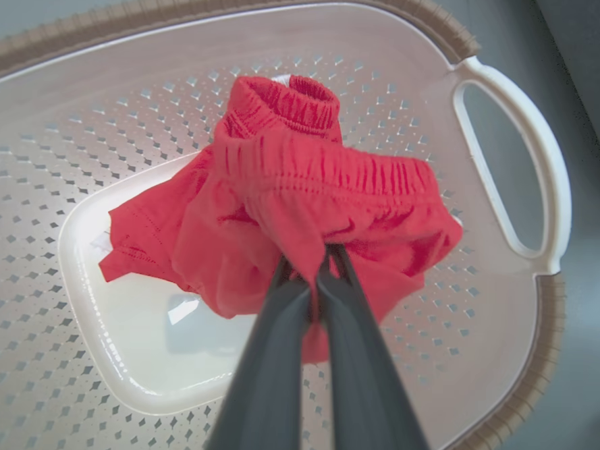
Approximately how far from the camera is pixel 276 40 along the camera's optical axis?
0.578 ft

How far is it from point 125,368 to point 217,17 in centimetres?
24.8

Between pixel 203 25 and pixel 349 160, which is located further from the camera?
pixel 203 25

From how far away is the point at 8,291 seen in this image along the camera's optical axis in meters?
0.198

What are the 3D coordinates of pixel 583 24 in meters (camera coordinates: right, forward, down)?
(0.247, 0.254, -0.175)

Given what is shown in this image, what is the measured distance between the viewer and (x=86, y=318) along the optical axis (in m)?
0.252

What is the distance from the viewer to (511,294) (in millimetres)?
169

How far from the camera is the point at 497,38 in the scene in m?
0.334

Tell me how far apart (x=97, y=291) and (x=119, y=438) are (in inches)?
4.09

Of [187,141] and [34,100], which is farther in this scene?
[187,141]

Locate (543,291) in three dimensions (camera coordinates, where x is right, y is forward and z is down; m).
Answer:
(0.122, 0.155, 0.034)

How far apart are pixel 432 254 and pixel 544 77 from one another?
36.9 cm

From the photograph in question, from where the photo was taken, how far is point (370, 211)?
0.094 meters

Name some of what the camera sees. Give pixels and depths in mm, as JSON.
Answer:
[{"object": "cream laundry basket", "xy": [503, 94], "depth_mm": 143}, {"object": "red shorts", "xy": [296, 175], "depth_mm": 89}]

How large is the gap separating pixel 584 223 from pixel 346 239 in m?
0.386

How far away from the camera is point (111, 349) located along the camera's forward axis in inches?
10.08

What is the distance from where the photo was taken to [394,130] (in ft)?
0.718

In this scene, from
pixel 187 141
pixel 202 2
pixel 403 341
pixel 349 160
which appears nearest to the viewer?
pixel 349 160
